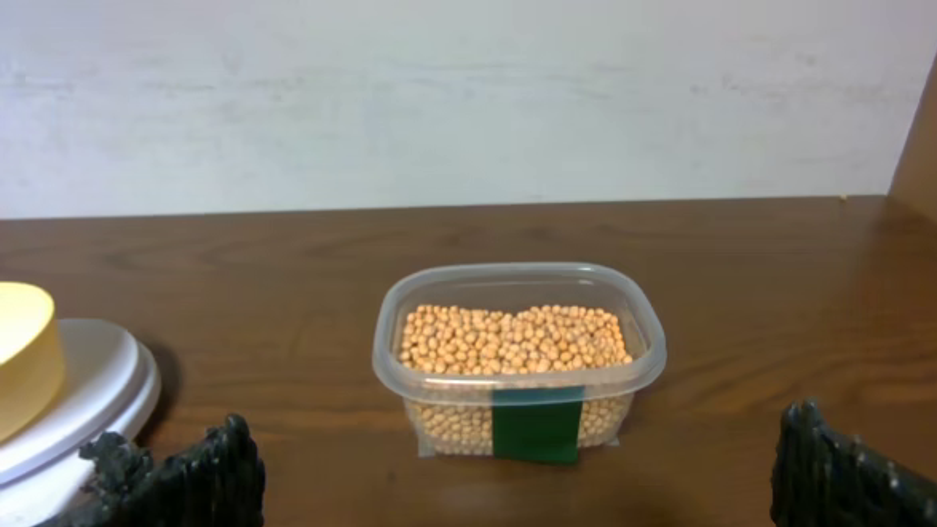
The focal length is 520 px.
To be in line with the yellow scoop, the fingertips should slide 24cm left.
To be level with the yellow scoop, the gripper must still advance 15cm.
From the end effector fingertips to the green label it is 19cm.
